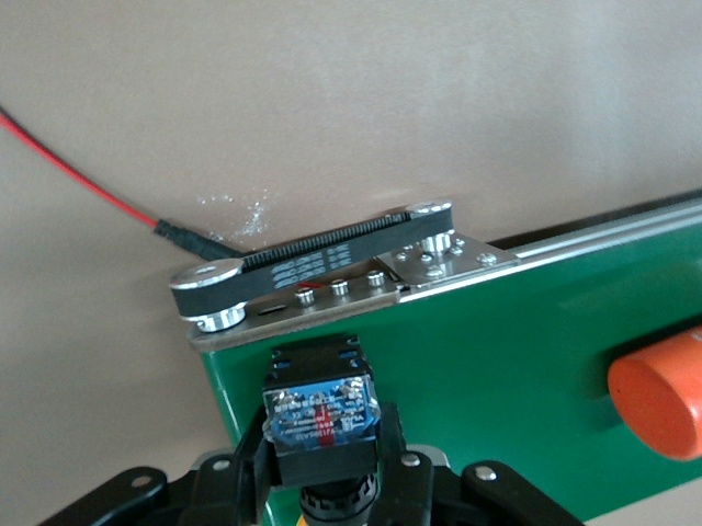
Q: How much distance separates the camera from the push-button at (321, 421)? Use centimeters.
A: 13.1 cm.
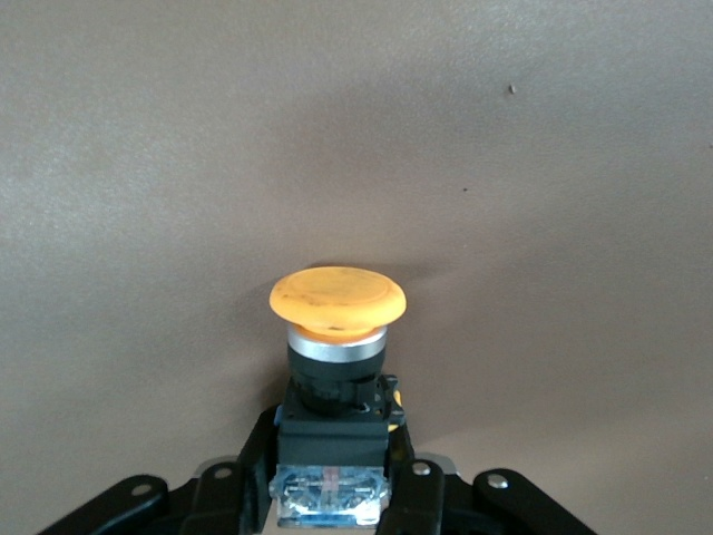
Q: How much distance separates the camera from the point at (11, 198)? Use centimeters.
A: 12.7 cm.
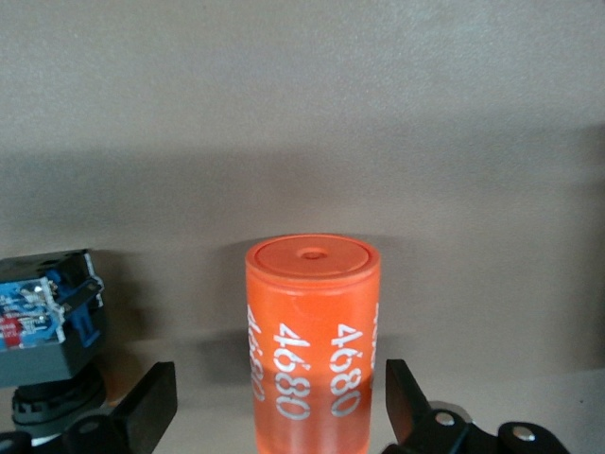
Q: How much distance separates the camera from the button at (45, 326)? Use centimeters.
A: 12.2 cm.
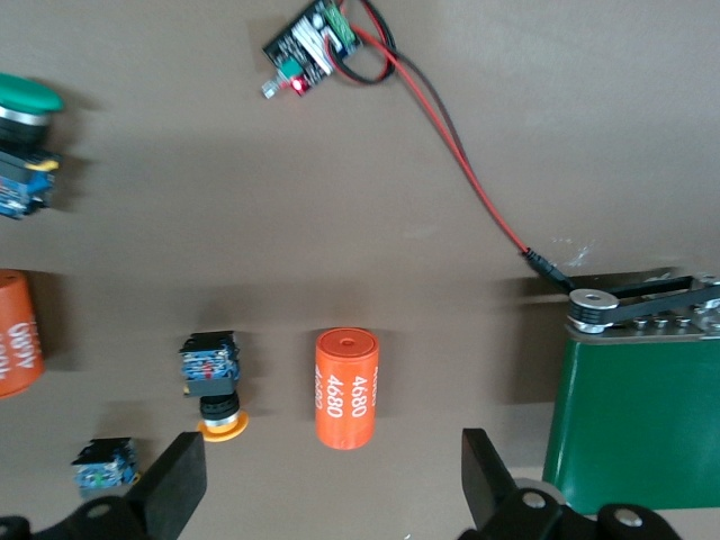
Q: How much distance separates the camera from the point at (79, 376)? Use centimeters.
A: 34.2 cm.
